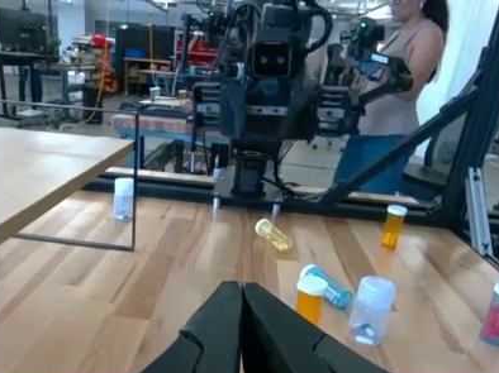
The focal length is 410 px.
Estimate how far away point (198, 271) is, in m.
0.510
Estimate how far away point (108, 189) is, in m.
0.773
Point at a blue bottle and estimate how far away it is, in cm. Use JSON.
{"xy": [337, 295], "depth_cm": 45.5}
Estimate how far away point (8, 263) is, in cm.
49.0
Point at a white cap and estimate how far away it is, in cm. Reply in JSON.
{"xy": [376, 288], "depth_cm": 37.5}
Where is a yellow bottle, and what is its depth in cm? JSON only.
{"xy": [266, 229], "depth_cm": 61.4}
